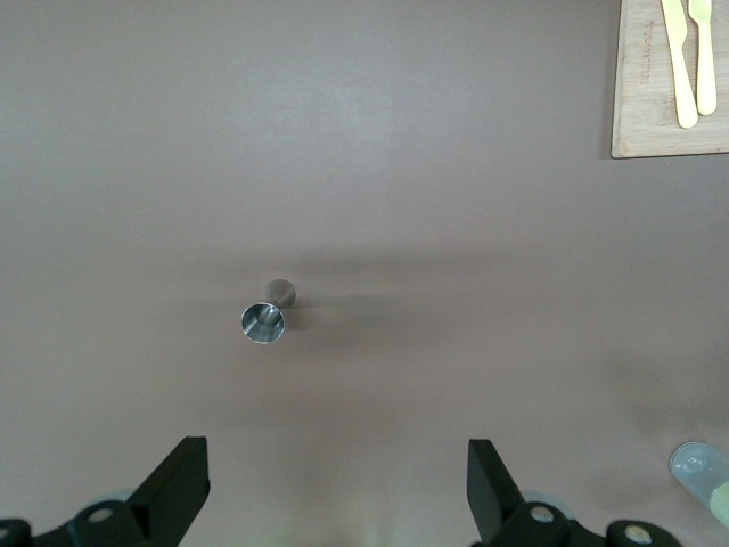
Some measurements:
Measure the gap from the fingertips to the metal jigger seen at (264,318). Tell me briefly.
The metal jigger seen at (264,318) sits 13.4 inches from the gripper's fingertips.
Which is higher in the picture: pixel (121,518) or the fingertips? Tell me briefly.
In the picture, the fingertips appear higher than pixel (121,518).
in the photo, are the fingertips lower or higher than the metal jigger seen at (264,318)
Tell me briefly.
The fingertips are lower in the photo.
